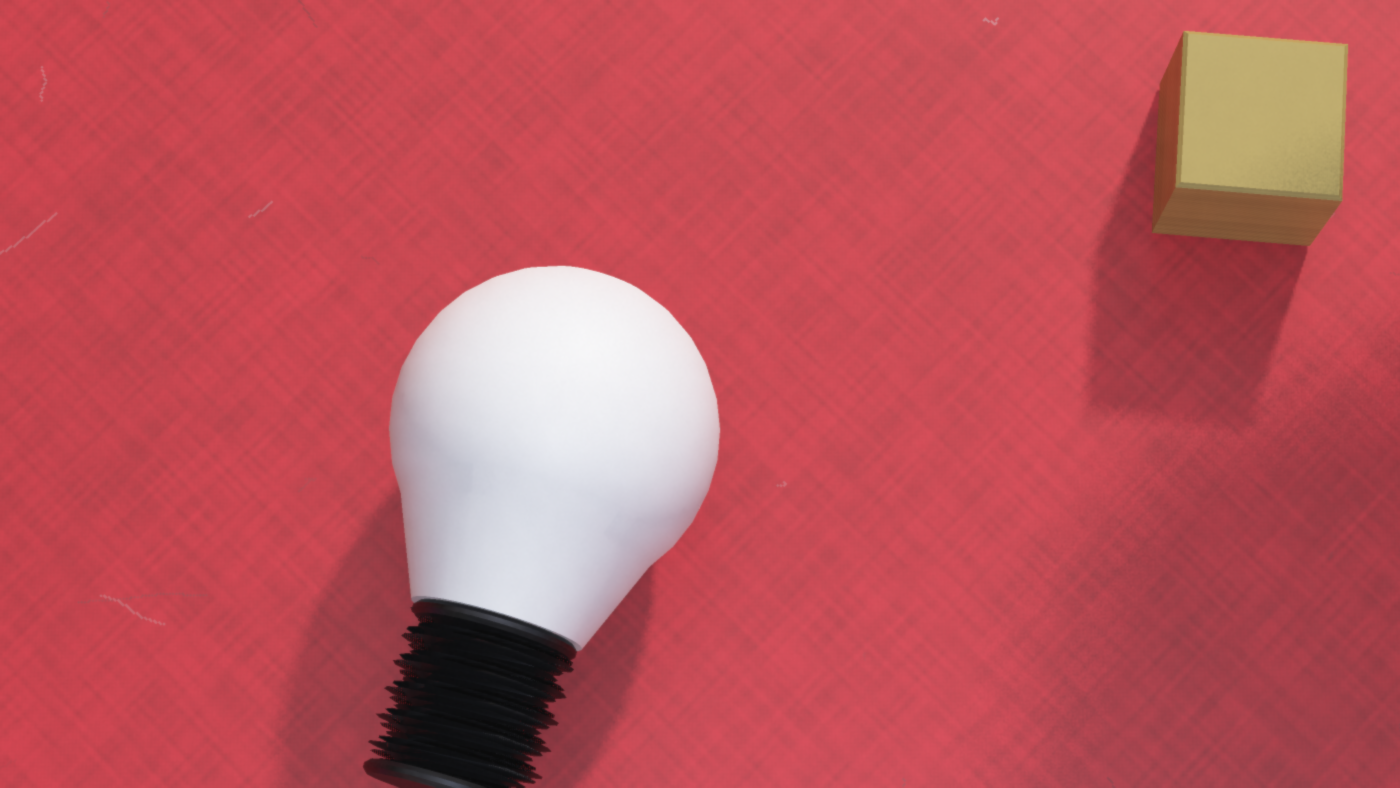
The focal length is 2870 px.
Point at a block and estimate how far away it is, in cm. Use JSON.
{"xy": [1250, 138], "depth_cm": 43.5}
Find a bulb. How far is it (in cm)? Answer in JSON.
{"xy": [531, 505], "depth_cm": 40.3}
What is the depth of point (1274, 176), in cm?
43.4
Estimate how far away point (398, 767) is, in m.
0.403
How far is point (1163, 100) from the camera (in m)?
0.456
